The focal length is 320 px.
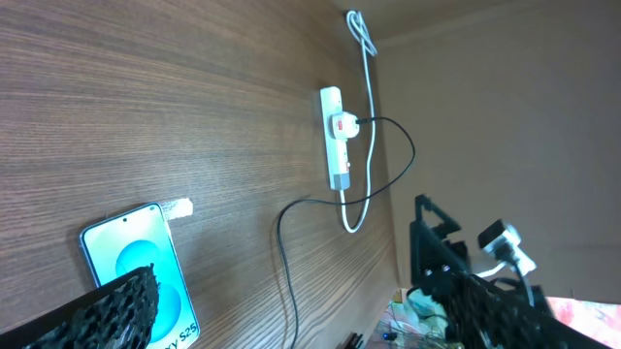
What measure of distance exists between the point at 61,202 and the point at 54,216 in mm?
11

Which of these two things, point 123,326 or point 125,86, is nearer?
point 123,326

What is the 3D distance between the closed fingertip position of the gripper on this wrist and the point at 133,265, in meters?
0.23

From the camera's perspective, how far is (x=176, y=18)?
334 millimetres

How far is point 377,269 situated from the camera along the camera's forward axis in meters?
0.83

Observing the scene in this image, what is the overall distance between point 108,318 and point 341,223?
1.954ft

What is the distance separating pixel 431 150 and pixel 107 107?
85.0cm

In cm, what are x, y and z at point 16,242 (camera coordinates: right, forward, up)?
(-19.6, 20.7, -4.5)

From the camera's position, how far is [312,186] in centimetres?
56.3

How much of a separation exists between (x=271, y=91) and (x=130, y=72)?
0.723 ft

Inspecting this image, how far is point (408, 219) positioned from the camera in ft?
3.21

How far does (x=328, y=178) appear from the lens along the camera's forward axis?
62.0cm

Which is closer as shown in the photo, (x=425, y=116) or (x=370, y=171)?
(x=370, y=171)

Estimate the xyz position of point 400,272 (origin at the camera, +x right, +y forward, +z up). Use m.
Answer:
(0.286, 1.005, -0.313)

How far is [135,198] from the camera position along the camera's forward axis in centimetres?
28.0

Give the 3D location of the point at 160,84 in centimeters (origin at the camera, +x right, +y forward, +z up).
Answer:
(-15.0, 31.2, 9.0)

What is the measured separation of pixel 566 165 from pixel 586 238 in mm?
191

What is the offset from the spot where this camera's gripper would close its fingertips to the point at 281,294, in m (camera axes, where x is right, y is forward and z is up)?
(-0.041, 0.363, -0.140)

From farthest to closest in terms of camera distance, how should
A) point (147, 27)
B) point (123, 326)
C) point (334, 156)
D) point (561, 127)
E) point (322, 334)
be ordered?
point (561, 127) → point (334, 156) → point (322, 334) → point (147, 27) → point (123, 326)

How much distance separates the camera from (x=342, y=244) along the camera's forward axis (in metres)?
0.65

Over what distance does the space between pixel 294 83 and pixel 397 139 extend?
532mm

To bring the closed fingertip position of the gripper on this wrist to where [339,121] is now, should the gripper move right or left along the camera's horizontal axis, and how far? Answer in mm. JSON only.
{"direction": "right", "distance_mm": 54}

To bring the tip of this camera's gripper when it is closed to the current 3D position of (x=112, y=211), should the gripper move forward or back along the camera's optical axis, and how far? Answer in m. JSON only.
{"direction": "forward", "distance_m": 0.166}

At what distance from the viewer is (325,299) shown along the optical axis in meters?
0.57

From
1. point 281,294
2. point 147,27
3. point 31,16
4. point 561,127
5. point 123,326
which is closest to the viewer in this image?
point 123,326

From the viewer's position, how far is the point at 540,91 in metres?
0.79
